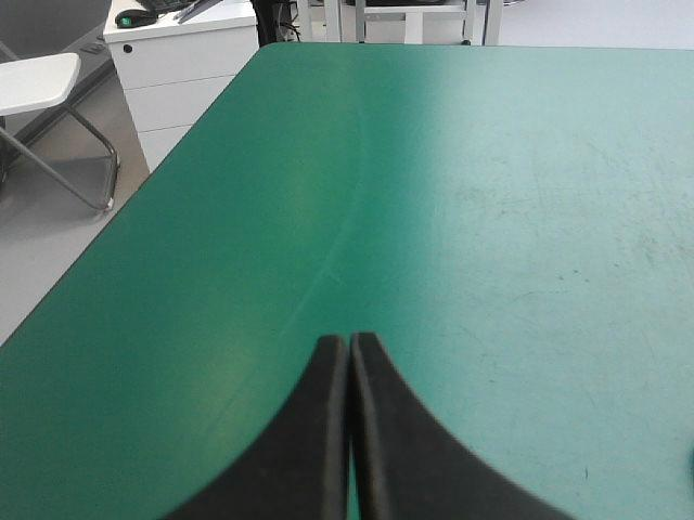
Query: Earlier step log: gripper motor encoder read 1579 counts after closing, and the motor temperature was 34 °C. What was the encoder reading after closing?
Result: The gripper motor encoder read 1579 counts after closing.
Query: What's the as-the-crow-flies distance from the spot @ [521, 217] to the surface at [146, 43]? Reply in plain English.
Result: Measured point to point, the spot @ [521, 217] and the surface at [146, 43] are 129.6 centimeters apart.
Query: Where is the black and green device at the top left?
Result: It is on top of the white cabinet.
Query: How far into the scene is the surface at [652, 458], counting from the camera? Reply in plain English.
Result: Measured from the camera, the surface at [652, 458] is 27.8 centimeters away.
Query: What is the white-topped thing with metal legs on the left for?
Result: Sitting on.
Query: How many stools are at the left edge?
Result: One.
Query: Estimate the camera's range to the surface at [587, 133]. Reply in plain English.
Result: The surface at [587, 133] is at a depth of 53.7 centimeters.
